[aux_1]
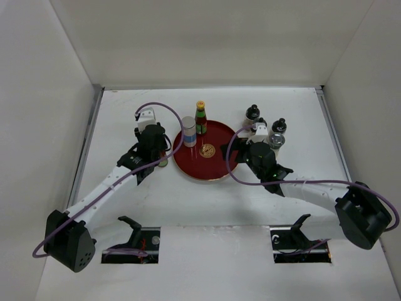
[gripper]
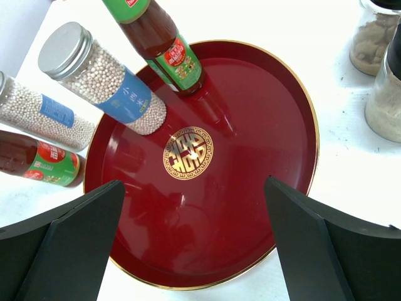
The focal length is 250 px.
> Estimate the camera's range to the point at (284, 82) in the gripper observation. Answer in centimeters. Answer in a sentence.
From where the picture was taken, the point at (284, 82) in the gripper observation is about 27.9 cm away.
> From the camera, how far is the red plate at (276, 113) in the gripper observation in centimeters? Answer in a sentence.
The camera is separated from the red plate at (276, 113) in the gripper observation by 27.7 cm.
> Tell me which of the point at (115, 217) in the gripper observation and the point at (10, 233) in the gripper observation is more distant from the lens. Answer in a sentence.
Checking the point at (115, 217) in the gripper observation against the point at (10, 233) in the gripper observation, the farther from the camera turns out to be the point at (115, 217) in the gripper observation.
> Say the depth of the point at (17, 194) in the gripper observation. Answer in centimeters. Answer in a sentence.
The depth of the point at (17, 194) in the gripper observation is 43.3 cm.
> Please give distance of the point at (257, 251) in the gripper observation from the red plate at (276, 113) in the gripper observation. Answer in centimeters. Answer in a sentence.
Between the point at (257, 251) in the gripper observation and the red plate at (276, 113) in the gripper observation, the distance is 14.8 cm.
